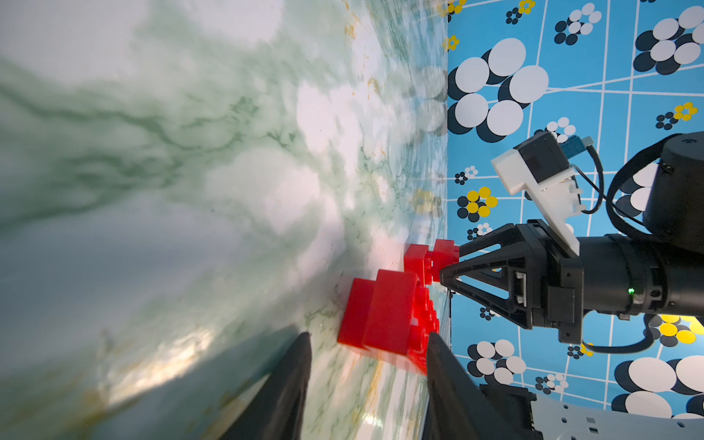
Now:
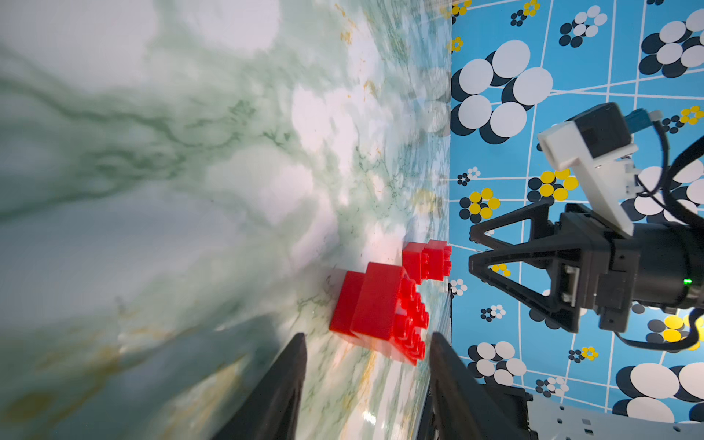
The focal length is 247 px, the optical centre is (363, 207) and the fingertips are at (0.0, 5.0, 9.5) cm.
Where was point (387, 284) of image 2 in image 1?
[396, 291]
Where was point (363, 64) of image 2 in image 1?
[367, 60]
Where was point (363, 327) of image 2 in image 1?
[373, 339]
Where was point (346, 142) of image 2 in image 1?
[351, 143]
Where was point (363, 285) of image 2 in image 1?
[374, 294]
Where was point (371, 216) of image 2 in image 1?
[376, 219]
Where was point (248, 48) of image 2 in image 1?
[249, 38]
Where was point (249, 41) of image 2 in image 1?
[250, 31]
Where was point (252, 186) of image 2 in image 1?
[256, 192]
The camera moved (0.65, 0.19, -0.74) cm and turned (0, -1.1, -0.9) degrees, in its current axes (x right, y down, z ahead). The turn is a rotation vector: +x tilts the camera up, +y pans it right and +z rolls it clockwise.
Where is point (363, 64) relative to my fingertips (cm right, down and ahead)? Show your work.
Match in image 1: (367, 60)
Lens distortion: small
Without the rotation = (367, 60) rotated by (0, 1.1, 0.9) degrees = (374, 60)
Shift in x = 374 − 363 = 11 px
Pixels from centre = 374 − 363 = 11 px
Depth = (focal length × move right − pixels from centre × move ahead) ÷ shift = (247 × 0.65 − 11 × (-0.74)) ÷ 11 = (160.55 − (-8.14)) ÷ 11 = 168.69 ÷ 11 = 15.3 cm
Right of the camera ≈ 0.0 cm
Down from the camera ≈ -8.2 cm
From the fingertips = (right, down, depth) − fingertips = (0.0, -8.2, 15.3) − (0.0, 5.0, 9.5) = (0.0, -13.2, 5.8) cm
Between the fingers? no
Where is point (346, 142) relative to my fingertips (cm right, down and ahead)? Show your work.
Match in image 1: (351, 143)
Lens distortion: small
Without the rotation = (351, 143) rotated by (0, 1.1, 0.9) degrees = (357, 143)
Shift in x = 357 − 346 = 11 px
Pixels from centre = 357 − 363 = -6 px
Depth = (focal length × move right − pixels from centre × move ahead) ÷ shift = (247 × 0.65 − (-6) × (-0.74)) ÷ 11 = (160.55 − 4.44) ÷ 11 = 156.11 ÷ 11 = 14.2 cm
Right of the camera ≈ -1.0 cm
Down from the camera ≈ -3.5 cm
From the fingertips = (right, down, depth) − fingertips = (-1.0, -3.5, 14.2) − (0.0, 5.0, 9.5) = (-1.0, -8.5, 4.7) cm
Between the fingers? no
